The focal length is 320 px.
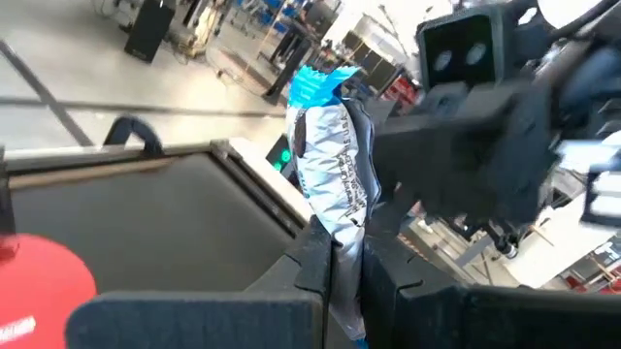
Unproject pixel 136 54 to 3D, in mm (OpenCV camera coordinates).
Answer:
(-1705, -1183, 3011)

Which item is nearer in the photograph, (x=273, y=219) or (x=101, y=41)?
(x=273, y=219)

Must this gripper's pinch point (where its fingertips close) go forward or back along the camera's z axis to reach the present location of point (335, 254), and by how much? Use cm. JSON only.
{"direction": "back", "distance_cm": 2.5}

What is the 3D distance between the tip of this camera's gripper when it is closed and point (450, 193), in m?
0.05

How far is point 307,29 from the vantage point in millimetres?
4896

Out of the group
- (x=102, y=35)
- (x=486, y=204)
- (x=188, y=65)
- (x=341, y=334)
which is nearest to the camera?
(x=486, y=204)

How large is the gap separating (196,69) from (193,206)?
12.089 feet

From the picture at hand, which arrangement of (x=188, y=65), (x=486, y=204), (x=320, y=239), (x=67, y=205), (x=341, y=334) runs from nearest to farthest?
(x=320, y=239) < (x=486, y=204) < (x=67, y=205) < (x=341, y=334) < (x=188, y=65)

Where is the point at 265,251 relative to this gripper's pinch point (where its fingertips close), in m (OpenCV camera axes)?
(-0.094, 0.113, 0.446)

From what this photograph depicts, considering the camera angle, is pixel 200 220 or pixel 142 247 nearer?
pixel 142 247

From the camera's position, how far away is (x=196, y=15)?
13.896ft

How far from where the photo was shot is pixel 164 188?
52.4cm

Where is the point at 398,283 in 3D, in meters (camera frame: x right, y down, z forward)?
(0.017, 0.021, 0.062)

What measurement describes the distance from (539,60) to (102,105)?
251.6 centimetres

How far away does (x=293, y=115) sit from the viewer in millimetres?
91

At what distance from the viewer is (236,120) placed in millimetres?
3365

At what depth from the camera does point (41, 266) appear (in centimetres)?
29.7

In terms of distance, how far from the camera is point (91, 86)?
2191 mm

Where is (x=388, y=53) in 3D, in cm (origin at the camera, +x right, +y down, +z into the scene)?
(108.4, -175.9, 446.7)

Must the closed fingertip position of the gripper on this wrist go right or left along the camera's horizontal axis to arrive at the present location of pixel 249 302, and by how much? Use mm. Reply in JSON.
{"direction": "left", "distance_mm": 17}

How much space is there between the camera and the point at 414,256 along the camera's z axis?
7.4 cm

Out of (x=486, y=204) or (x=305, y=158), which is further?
(x=486, y=204)

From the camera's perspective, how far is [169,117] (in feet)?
8.37

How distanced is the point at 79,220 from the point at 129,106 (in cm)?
227.0

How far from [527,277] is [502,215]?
516.6 cm

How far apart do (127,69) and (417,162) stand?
3229 millimetres

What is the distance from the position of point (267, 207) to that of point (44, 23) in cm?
297.6
